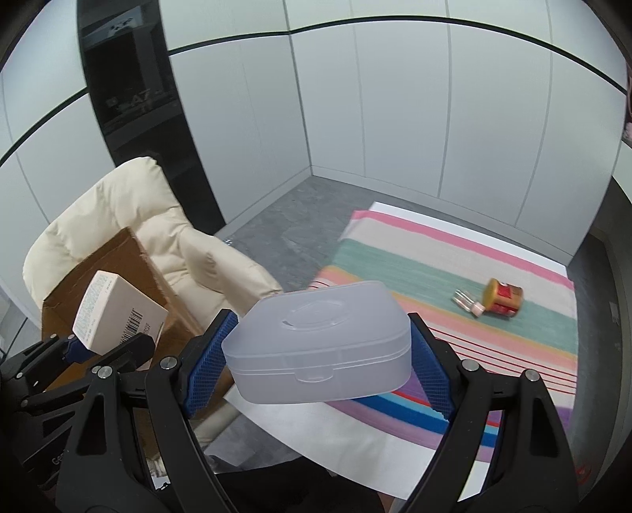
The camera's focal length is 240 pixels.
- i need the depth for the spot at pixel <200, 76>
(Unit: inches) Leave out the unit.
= 31.3
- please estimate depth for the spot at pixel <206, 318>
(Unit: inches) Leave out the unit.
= 18.4
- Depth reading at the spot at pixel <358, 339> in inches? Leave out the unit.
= 3.4
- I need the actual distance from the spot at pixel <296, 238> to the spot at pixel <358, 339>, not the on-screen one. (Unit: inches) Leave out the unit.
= 46.0
